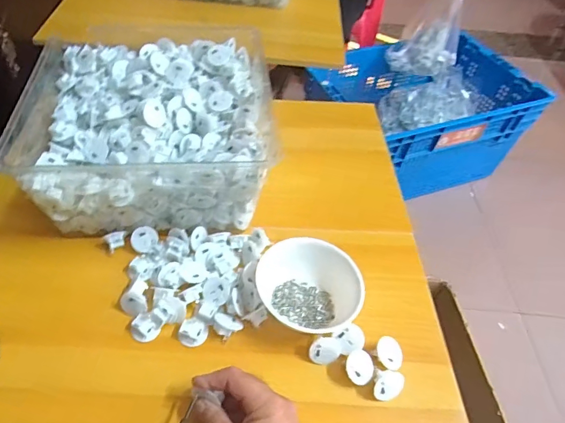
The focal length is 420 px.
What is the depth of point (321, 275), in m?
0.470
